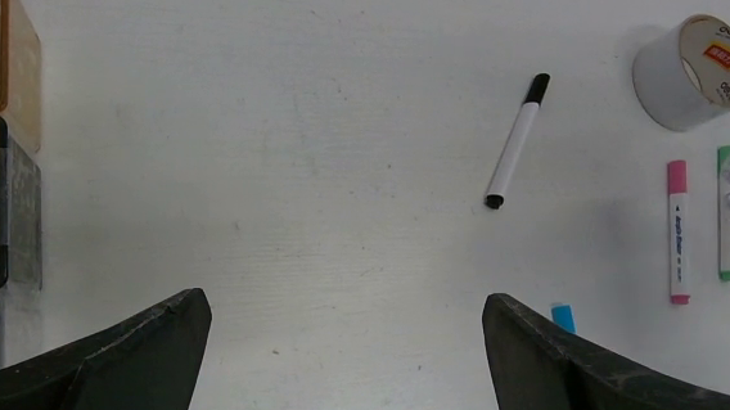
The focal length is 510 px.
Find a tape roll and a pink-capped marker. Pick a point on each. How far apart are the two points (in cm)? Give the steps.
Tape roll: at (684, 94), depth ~ 40.0 cm
Pink-capped marker: at (677, 183), depth ~ 41.9 cm
Gap across the image ~ 6.9 cm
Depth gap = 41.9 - 40.0 = 1.9 cm
Total distance = sqrt(gap across the image**2 + depth gap**2) = sqrt(6.9**2 + 1.9**2) = 7.2 cm
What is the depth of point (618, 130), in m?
0.42
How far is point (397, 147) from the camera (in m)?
0.36
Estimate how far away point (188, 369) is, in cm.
13.7
